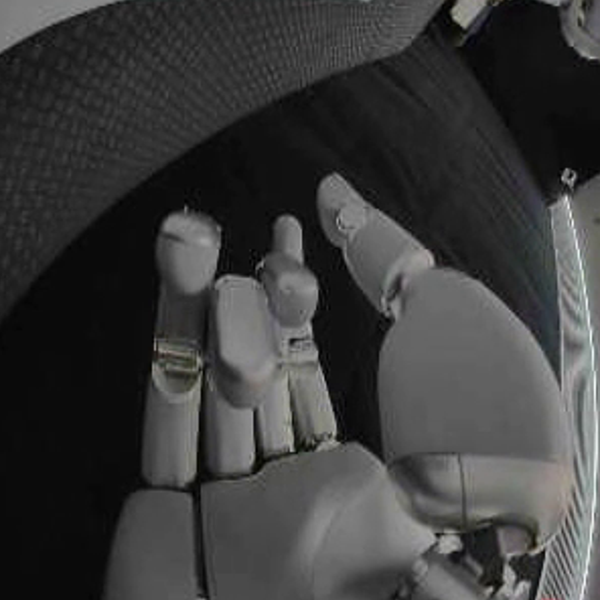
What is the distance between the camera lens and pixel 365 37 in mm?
339

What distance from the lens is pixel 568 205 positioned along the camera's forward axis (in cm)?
159.0

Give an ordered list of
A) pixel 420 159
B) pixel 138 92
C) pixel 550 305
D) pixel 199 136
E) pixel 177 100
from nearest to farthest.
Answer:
pixel 138 92 → pixel 177 100 → pixel 199 136 → pixel 420 159 → pixel 550 305

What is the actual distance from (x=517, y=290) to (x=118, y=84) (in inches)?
64.31

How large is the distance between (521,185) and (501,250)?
2.890ft

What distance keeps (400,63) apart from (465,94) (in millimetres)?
704

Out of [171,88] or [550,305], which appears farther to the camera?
[550,305]

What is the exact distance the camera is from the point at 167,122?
0.600 ft

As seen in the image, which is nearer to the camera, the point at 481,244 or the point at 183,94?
the point at 183,94

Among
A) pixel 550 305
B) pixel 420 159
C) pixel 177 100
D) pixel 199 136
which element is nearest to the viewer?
pixel 177 100

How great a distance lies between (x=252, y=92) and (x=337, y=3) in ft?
0.39

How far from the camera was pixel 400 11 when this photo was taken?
334mm

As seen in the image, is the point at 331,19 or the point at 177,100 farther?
the point at 331,19

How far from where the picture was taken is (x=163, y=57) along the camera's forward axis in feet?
0.44

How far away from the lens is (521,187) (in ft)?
5.01

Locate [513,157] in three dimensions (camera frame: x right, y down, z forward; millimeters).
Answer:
(1686, -926, 1609)

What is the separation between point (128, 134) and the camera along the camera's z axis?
0.16 metres

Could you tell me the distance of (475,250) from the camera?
1.05m

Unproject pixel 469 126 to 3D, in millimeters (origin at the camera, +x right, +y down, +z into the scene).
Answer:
(1044, -885, 1351)

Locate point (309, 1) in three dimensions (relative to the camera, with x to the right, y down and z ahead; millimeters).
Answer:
(0, -215, 188)

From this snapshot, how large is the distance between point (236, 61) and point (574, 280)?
2384mm

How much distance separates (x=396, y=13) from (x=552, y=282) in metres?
2.01

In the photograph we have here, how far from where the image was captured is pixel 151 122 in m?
0.17
